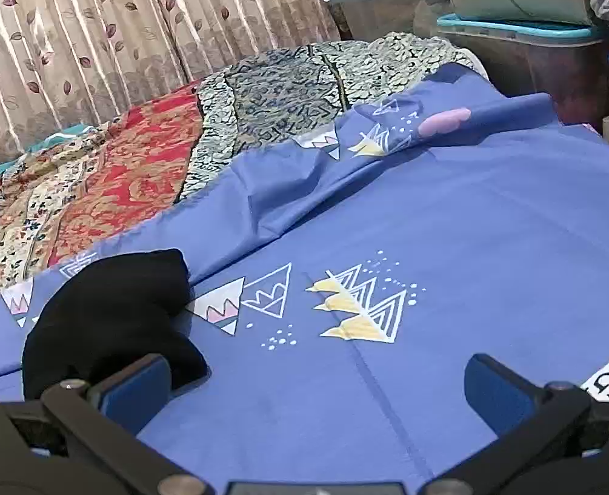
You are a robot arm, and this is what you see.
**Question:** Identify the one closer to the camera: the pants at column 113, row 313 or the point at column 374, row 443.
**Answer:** point at column 374, row 443

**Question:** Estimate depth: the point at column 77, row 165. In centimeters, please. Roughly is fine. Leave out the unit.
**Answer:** 87

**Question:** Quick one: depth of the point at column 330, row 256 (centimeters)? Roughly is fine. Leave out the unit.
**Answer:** 53

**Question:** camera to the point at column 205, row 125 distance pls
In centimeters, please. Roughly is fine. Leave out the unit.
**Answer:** 87

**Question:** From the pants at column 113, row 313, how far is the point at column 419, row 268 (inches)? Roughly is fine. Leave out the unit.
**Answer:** 12

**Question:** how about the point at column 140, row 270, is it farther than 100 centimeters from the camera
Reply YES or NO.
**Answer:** NO

